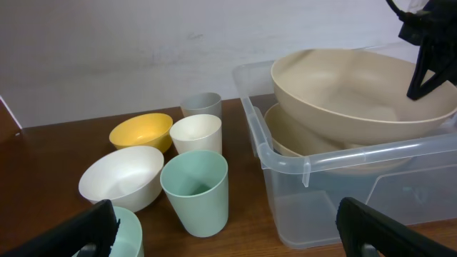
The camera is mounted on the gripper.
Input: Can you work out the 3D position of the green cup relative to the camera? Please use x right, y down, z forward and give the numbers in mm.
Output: (-45, 59, 295)
